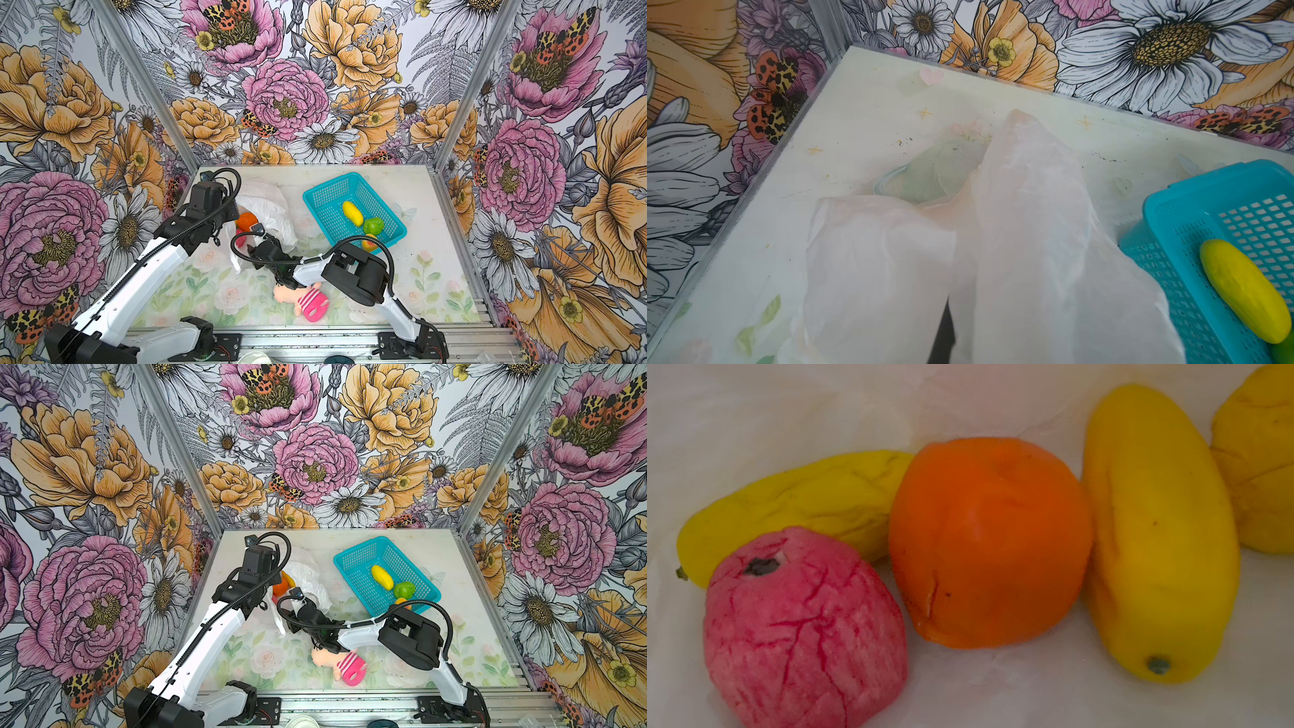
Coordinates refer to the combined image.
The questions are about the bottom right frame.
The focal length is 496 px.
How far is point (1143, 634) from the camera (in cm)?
16.4
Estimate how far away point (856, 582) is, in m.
0.16
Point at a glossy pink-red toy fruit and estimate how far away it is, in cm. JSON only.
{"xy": [805, 641], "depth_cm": 14.9}
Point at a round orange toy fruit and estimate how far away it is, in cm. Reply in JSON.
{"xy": [990, 542], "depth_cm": 16.0}
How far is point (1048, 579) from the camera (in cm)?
16.8
